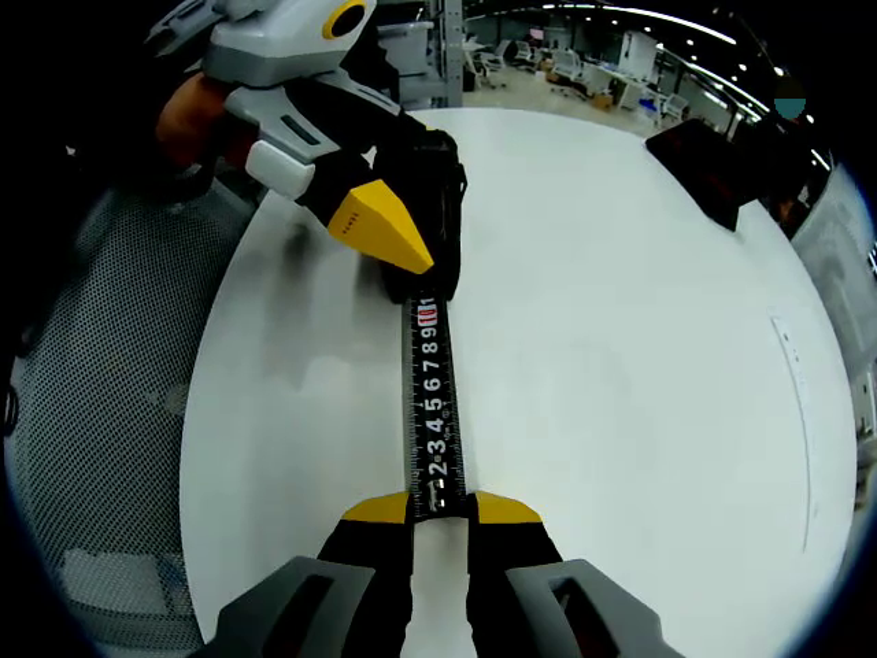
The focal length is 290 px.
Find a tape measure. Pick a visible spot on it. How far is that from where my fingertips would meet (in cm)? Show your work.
Where the fingertips would meet: at (450, 480), depth ≈ 12.5 cm
Tape measure: at (436, 479), depth ≈ 10.8 cm
Forward = object depth − fingertip depth = 10.8 − 12.5 = -1.7 cm
Right of the fingertips ≈ -0.6 cm
Down from the fingertips ≈ -0.9 cm
Straight-line distance = √(forward² + right² + down²) = √((-1.7)² + (-0.6)² + (-0.9)²) = 2.0 cm
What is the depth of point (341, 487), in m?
0.129
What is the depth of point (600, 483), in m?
0.124
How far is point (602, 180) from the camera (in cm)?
25.2
